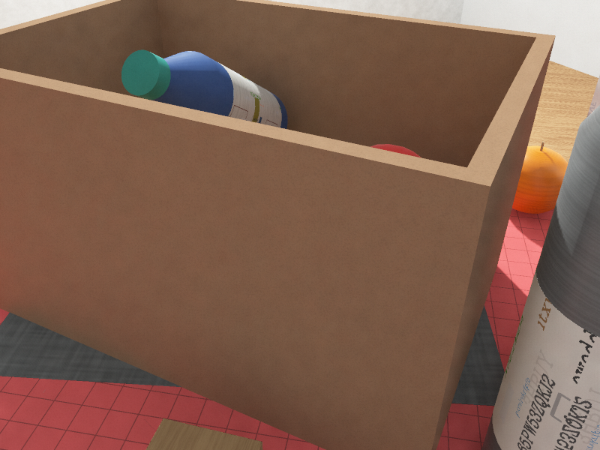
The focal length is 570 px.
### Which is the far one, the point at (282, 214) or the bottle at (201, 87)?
Probably the bottle at (201, 87).

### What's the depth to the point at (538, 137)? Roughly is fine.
It's 248 cm away.

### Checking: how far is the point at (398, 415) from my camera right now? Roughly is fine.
Around 33 cm.

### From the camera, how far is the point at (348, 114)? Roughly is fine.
Maybe 53 cm.

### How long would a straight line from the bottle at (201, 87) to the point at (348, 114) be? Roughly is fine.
I'd say 17 cm.

